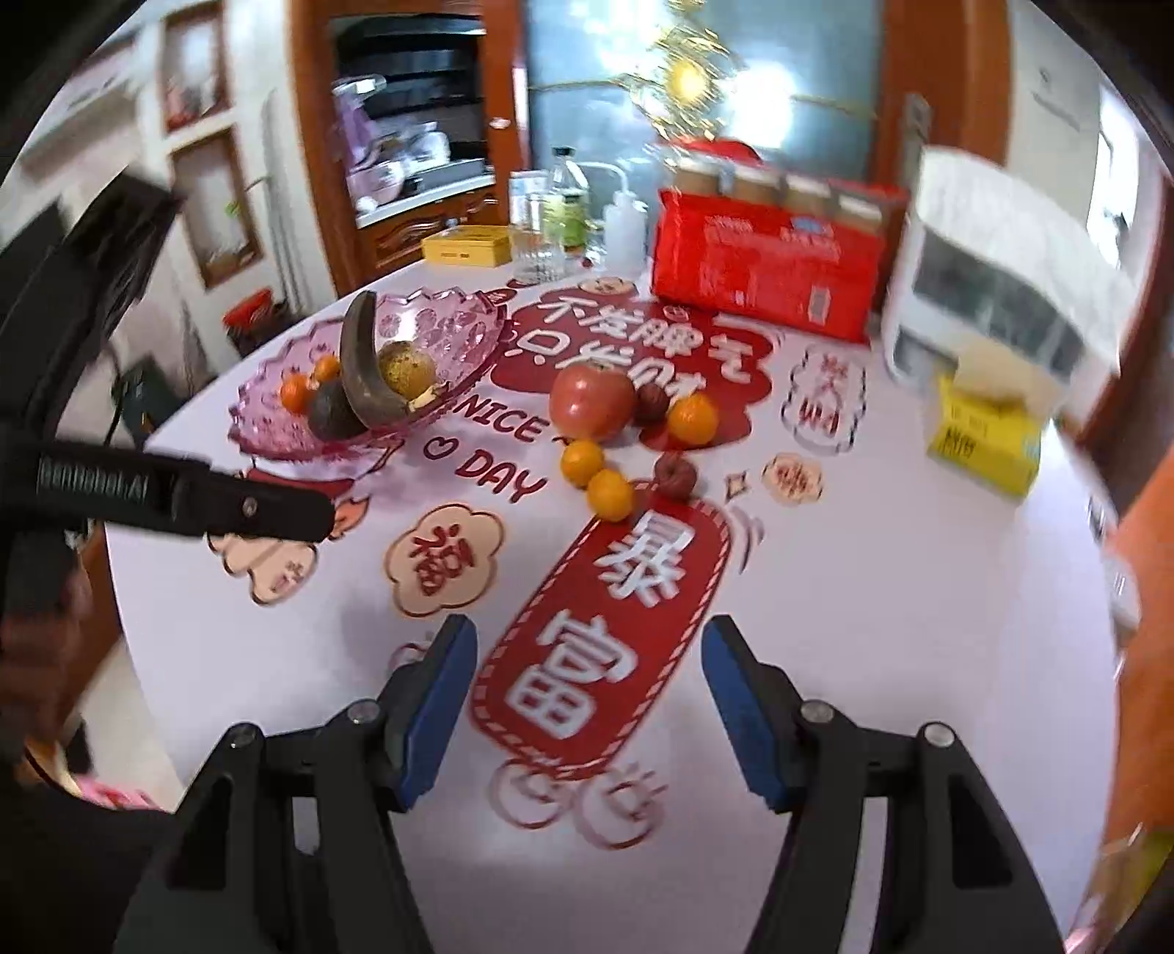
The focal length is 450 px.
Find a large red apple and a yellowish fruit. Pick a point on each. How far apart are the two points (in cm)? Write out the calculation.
Large red apple: at (593, 398), depth ~ 32.4 cm
Yellowish fruit: at (580, 461), depth ~ 30.8 cm
Offset across the image ~ 4.9 cm
Depth offset = 32.4 - 30.8 = 1.6 cm
Distance = sqrt(offset across the image**2 + depth offset**2) = sqrt(4.9**2 + 1.6**2) = 5.2 cm
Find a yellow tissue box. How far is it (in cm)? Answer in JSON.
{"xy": [972, 432], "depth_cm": 30.3}
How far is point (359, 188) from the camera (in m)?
1.11
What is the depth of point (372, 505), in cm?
32.0
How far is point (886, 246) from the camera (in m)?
0.40
